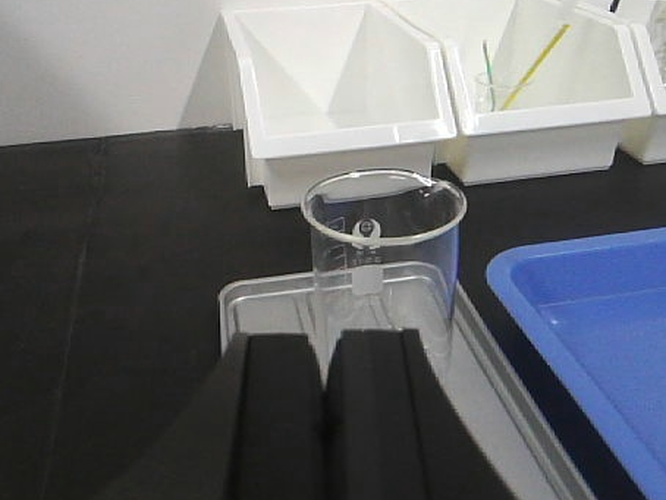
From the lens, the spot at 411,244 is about 12.2 inches away.
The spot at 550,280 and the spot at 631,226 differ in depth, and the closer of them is the spot at 550,280.
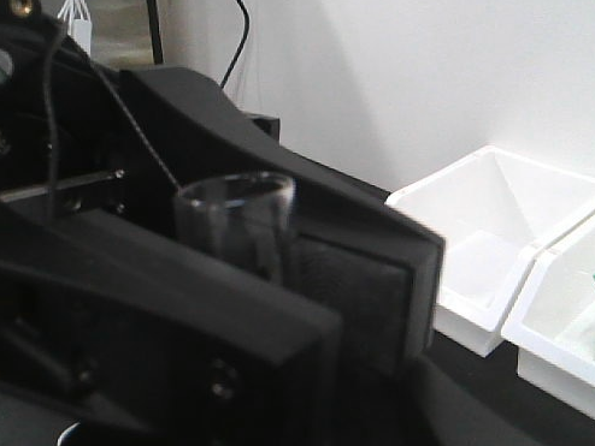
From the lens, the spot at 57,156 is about 5.6 inches away.
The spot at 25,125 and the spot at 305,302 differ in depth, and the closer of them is the spot at 305,302.
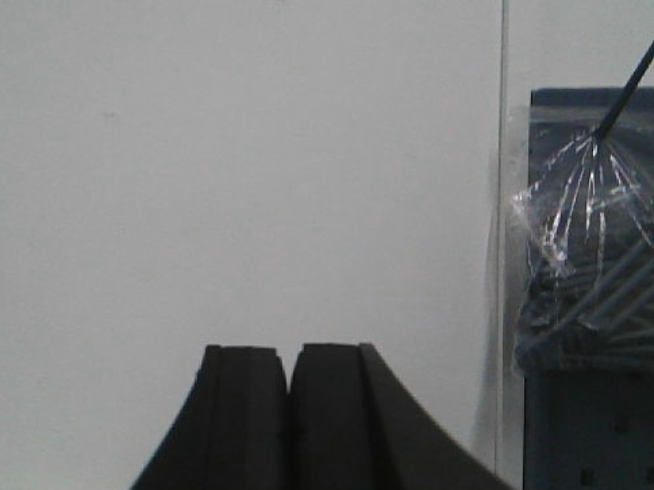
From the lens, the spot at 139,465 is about 29.1 inches away.
